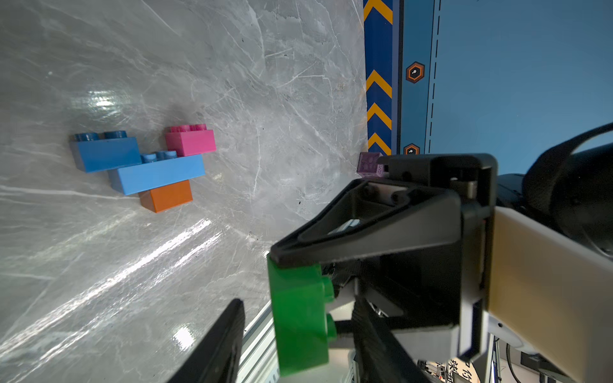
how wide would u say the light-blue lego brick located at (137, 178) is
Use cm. approx. 1.9 centimeters
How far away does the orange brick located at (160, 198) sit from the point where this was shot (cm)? approx. 17.6 centimeters
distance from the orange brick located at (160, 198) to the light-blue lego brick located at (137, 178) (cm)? approx. 2.2 centimeters
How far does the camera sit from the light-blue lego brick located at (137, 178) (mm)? approx. 162 millimeters
